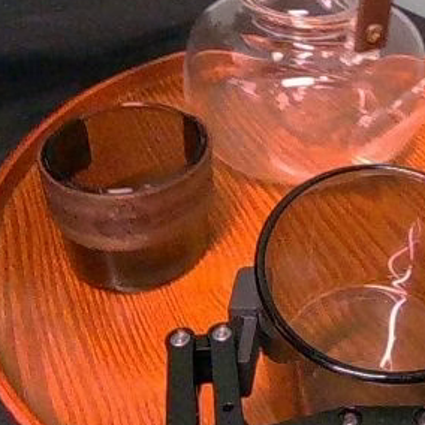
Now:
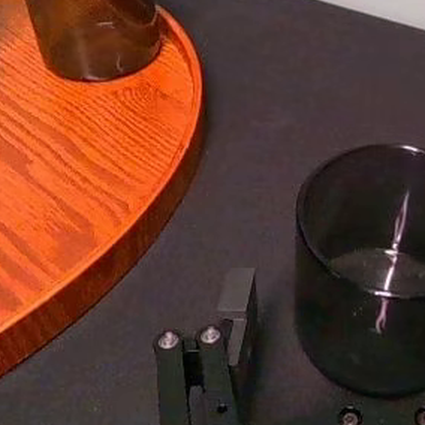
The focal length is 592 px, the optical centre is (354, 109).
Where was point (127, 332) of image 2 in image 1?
out of view
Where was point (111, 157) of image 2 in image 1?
out of view
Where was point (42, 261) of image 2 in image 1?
out of view
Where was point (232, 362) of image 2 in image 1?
on the gripper
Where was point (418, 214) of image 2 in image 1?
out of view
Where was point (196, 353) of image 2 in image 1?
on the gripper
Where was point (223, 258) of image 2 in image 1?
out of view
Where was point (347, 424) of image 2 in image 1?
on the gripper
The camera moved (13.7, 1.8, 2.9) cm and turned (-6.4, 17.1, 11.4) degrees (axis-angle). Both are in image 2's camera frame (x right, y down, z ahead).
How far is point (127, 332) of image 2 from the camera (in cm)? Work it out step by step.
In image 1: out of view, so can't triangulate
Depth by eye ≈ 21.2 cm
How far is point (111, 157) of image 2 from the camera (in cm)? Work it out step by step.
In image 1: out of view, so can't triangulate
Depth by eye ≈ 27.9 cm
